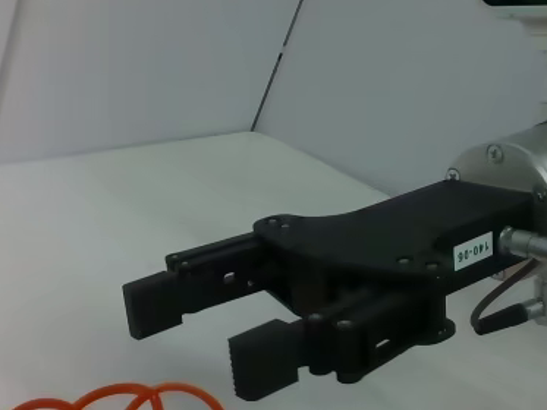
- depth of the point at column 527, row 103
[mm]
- Roughly 805 mm.
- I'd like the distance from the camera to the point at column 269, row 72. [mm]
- It's about 891 mm away.
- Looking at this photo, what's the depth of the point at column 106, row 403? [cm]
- Somewhere near 40.5 cm.
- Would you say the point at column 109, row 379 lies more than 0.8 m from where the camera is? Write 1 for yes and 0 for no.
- 0
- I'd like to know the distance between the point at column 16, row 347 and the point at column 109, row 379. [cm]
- The distance is about 4.6 cm.
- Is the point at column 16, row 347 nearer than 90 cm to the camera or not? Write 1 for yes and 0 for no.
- 1
